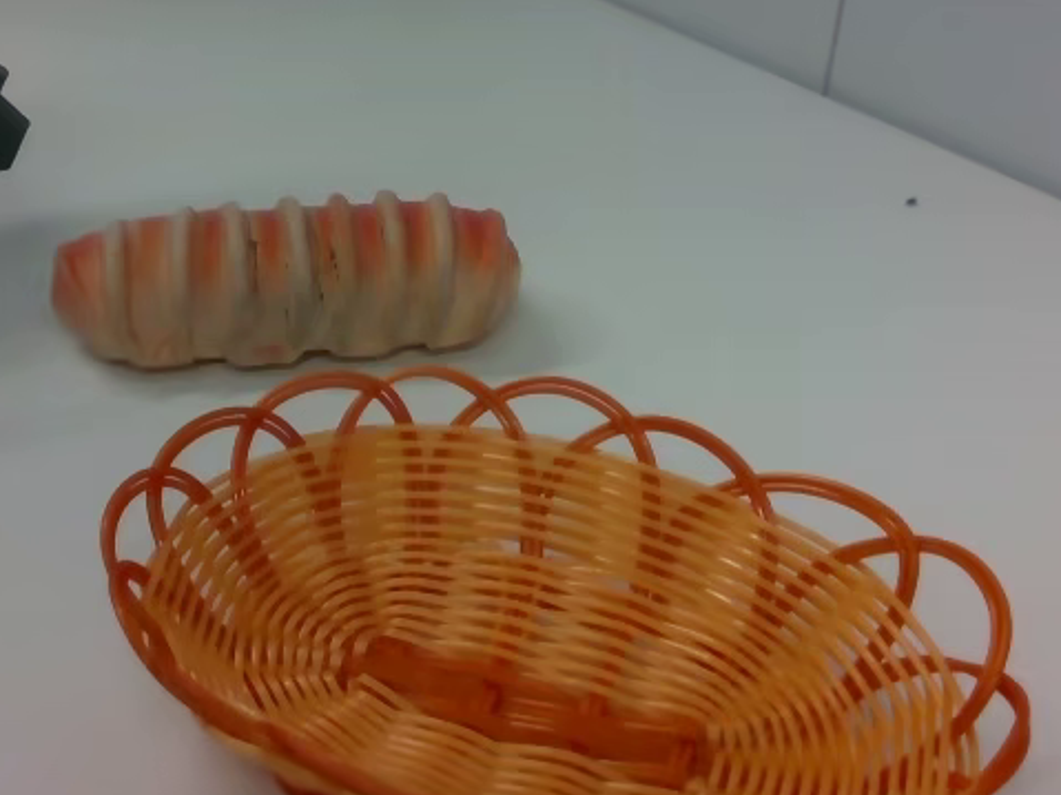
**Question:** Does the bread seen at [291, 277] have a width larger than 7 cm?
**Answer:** nope

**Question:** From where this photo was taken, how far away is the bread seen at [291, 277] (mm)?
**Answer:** 406 mm

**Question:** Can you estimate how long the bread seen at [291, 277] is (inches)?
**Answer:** 5.8 in

